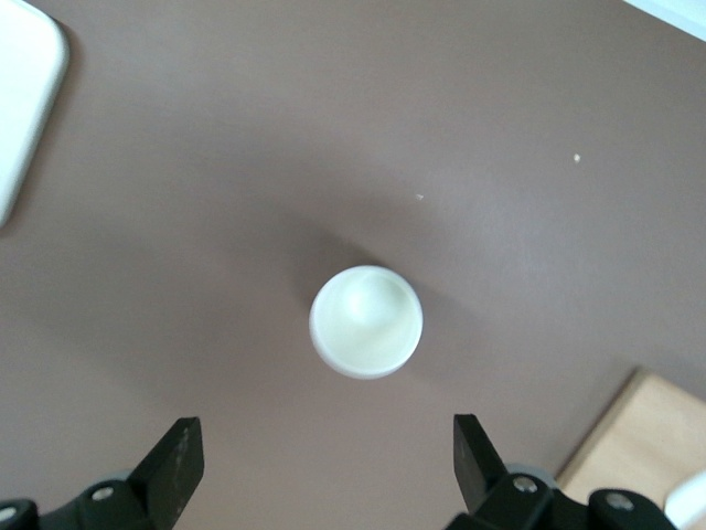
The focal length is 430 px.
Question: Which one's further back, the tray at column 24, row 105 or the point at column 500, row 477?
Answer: the tray at column 24, row 105

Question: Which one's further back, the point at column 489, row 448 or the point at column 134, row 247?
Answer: the point at column 134, row 247

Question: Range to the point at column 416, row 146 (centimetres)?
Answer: 35.2 cm

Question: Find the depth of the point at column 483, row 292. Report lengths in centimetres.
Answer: 35.8 cm

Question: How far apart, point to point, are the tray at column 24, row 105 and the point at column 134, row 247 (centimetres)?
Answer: 16.5 cm

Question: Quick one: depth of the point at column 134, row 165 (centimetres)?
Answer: 38.8 cm

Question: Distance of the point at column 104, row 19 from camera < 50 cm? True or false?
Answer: true

